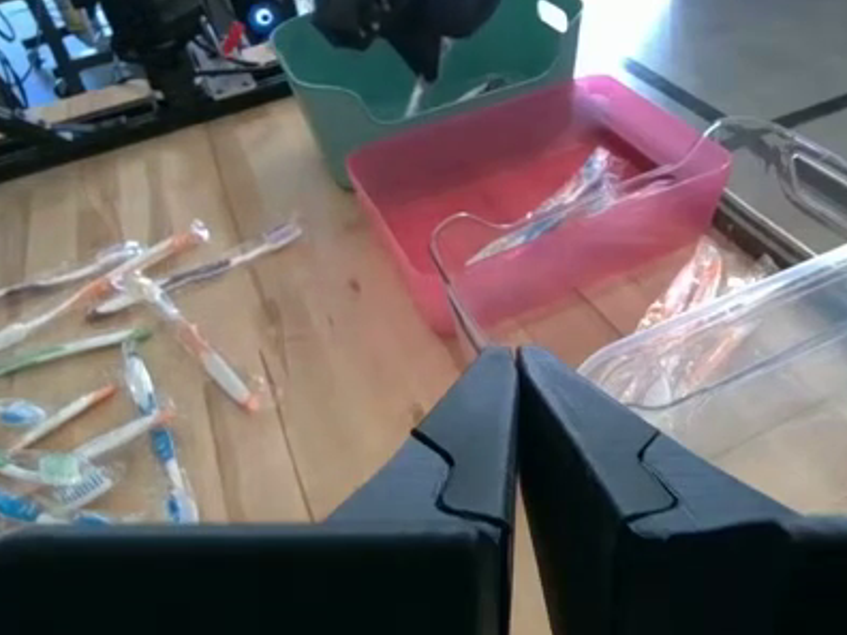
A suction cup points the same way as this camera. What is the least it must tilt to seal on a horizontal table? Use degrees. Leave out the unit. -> 46
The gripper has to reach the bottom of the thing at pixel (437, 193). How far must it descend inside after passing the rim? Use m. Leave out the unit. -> 0.062
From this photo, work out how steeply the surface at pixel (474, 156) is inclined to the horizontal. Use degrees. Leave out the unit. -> 84
